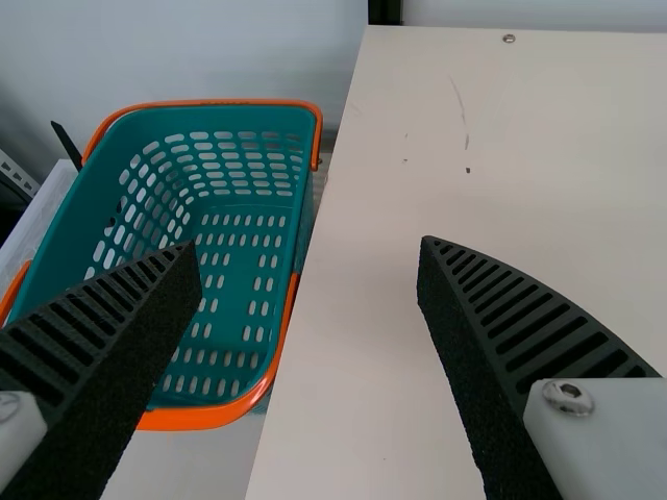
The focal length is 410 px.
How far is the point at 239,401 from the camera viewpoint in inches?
12.41

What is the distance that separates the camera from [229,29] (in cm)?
59.9

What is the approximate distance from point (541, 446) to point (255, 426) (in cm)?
46.8

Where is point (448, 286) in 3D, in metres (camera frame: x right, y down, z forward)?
(0.030, 0.011, 0.106)

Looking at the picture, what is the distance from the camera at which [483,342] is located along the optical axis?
0.282 feet

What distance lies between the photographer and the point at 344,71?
0.63 meters

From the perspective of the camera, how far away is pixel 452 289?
0.10 meters

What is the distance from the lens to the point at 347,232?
1.155 feet

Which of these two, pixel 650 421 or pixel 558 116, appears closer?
pixel 650 421

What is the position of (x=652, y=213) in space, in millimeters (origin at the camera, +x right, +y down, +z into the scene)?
(268, -26, 337)

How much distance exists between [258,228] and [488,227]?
0.39 m

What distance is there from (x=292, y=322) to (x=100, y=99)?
0.70m

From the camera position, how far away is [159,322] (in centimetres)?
10.7

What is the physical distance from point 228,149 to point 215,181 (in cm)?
7.5

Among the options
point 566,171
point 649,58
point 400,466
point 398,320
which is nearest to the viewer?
point 400,466

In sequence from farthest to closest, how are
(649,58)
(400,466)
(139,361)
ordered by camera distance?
(649,58), (400,466), (139,361)

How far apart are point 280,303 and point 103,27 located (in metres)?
0.58

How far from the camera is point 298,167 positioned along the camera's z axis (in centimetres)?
58.2

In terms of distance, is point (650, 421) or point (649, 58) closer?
point (650, 421)

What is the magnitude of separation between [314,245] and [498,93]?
0.26 metres

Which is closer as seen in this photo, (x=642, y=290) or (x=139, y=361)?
(x=139, y=361)

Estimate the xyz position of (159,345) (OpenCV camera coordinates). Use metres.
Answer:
(-0.046, 0.027, 0.107)

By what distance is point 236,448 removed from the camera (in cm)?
46.6
